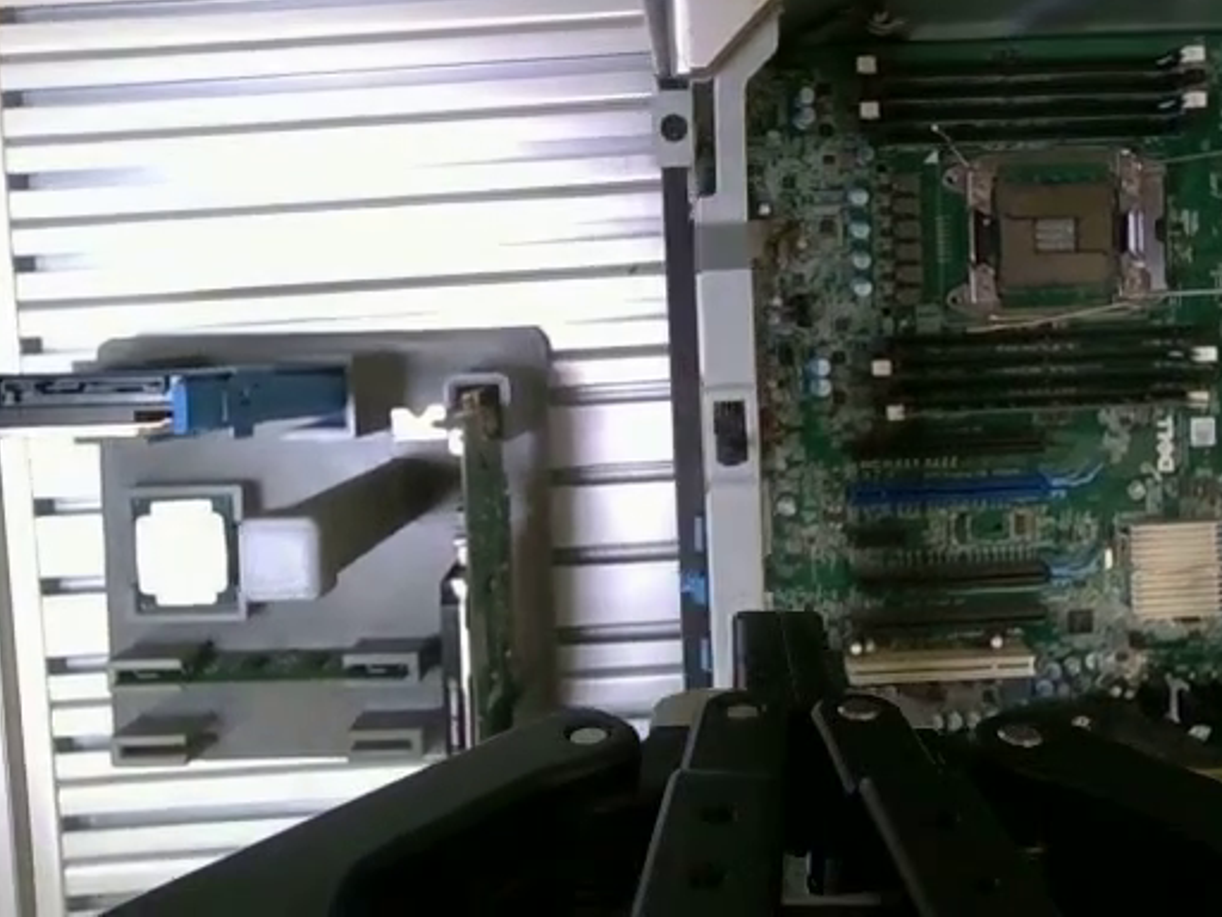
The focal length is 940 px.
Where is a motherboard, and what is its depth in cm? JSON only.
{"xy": [1060, 285], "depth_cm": 43.2}
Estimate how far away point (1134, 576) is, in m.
0.433
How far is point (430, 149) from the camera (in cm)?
45.3
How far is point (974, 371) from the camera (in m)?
0.432
